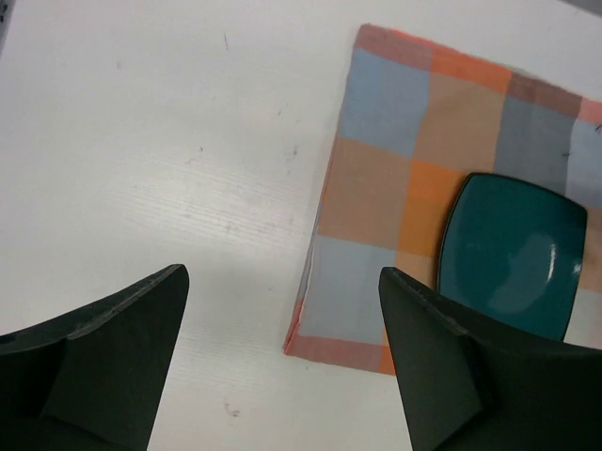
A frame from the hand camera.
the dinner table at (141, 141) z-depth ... 0.359 m.
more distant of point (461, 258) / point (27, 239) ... Point (461, 258).
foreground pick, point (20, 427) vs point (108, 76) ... Point (20, 427).
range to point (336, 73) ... 0.398 m.
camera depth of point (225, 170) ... 0.374 m.
